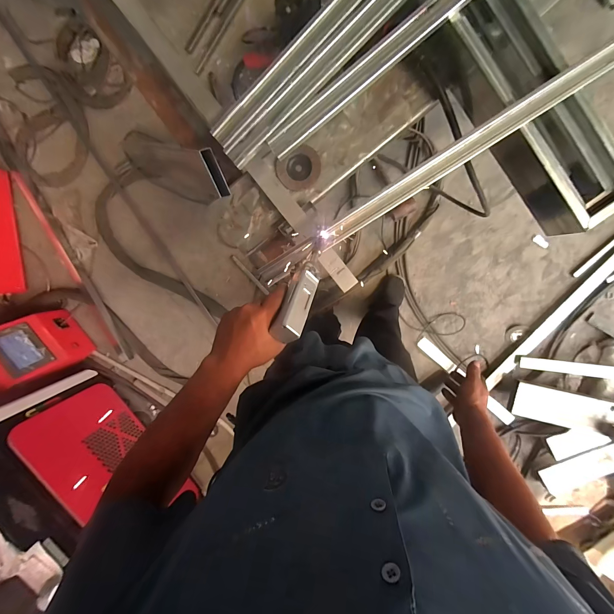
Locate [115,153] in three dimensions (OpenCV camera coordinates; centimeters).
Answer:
(-92.2, -73.8, 140.0)

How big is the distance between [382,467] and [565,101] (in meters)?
0.706

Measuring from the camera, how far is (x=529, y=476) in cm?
148.6

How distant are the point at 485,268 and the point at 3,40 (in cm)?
259.2

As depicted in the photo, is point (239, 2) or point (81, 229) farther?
point (81, 229)

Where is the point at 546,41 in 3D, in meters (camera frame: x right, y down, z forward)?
(0.428, -0.474, 0.519)

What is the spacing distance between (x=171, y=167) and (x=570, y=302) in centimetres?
197.5

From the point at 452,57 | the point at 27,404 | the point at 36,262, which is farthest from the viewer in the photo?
the point at 36,262

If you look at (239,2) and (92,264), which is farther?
(92,264)

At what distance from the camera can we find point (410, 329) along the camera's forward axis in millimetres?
1395

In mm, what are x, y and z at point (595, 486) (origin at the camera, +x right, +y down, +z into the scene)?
(1478, 917, 1485)

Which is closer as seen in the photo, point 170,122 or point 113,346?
point 170,122

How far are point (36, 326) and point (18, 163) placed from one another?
0.815m

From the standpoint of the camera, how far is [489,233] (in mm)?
1324

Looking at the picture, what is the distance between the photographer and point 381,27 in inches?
20.00

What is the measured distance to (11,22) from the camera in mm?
1385

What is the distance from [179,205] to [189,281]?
1.286 feet

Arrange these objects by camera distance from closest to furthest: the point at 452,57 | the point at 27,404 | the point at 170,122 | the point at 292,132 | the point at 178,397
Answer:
the point at 178,397 → the point at 292,132 → the point at 452,57 → the point at 170,122 → the point at 27,404

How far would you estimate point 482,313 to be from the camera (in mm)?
1365

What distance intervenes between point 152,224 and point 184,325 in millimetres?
527

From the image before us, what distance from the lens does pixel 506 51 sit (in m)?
0.584

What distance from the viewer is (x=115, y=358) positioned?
5.024 ft

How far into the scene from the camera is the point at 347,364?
0.474 meters
